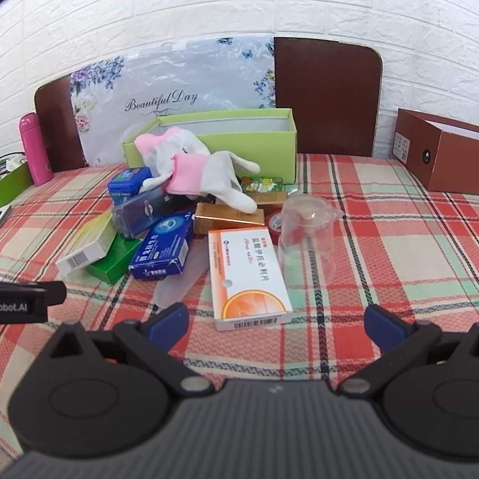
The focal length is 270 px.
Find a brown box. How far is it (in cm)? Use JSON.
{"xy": [210, 217], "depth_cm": 30.0}
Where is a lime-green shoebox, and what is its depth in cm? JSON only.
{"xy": [261, 135], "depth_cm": 37.1}
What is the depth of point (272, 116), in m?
0.494
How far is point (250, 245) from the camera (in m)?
0.277
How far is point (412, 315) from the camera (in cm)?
23.1
